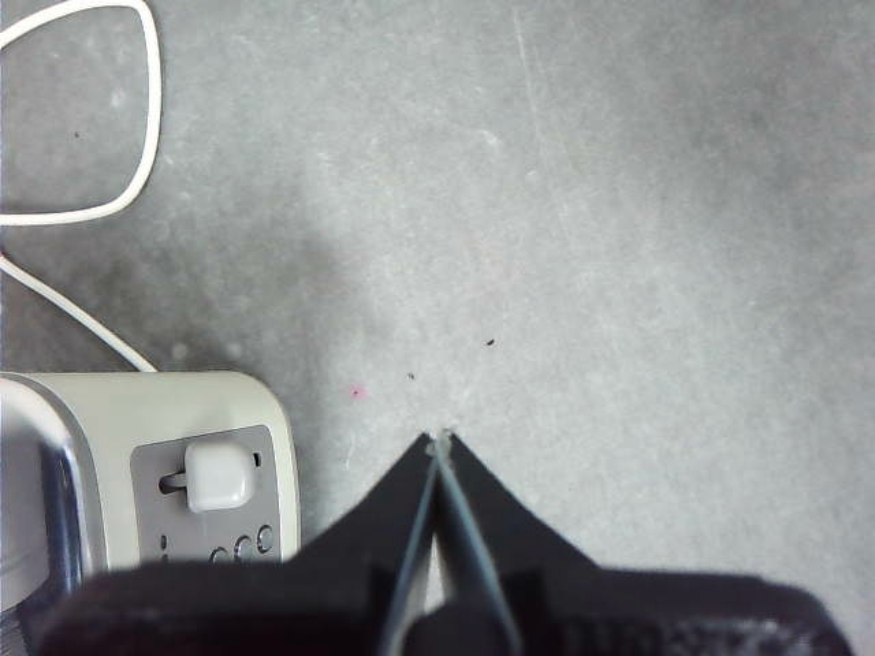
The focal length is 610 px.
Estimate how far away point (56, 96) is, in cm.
43.8
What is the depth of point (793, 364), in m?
0.329
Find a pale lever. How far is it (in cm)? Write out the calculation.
Pixel: (220, 476)
Edge pixels: (184, 478), (254, 473)
Size in pixels = √((254 − 184)² + (478 − 473)²) = 70 px
Real size ≈ 2.8 cm
Depth = focal length × real size ÷ size in pixels = 610 × 2.8 ÷ 70 = 24.4 cm
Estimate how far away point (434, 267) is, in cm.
37.3
